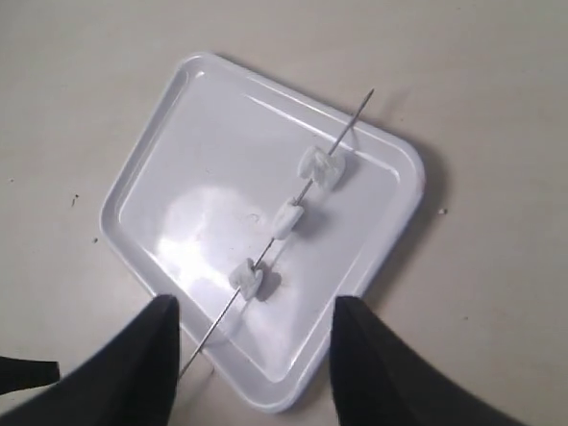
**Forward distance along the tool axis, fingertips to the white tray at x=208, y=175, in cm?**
27.1 centimetres in the pointing direction.

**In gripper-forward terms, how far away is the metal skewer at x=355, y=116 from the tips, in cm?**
The metal skewer at x=355, y=116: 21.4 centimetres.

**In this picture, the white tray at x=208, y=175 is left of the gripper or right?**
The white tray at x=208, y=175? left.

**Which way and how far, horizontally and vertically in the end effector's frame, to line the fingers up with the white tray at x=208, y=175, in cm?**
Move the gripper 3.8 centimetres to the left and 4.3 centimetres down.

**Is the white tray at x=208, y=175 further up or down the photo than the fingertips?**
The white tray at x=208, y=175 is further up in the photo.

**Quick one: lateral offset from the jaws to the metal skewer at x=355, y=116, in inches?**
2.6 inches to the right, more or less.

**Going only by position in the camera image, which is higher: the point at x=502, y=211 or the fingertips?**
The point at x=502, y=211 is higher in the camera image.

